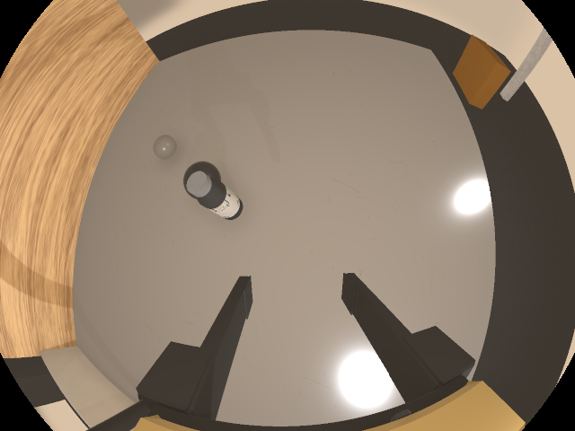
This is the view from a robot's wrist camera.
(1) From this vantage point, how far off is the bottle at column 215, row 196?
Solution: approximately 24.1 centimeters
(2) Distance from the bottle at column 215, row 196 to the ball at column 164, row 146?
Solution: approximately 21.9 centimeters
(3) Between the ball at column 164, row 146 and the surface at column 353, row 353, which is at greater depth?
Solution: the ball at column 164, row 146
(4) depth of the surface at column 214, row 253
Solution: approximately 31.2 centimeters
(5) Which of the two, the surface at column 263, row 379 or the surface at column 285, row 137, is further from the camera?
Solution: the surface at column 285, row 137
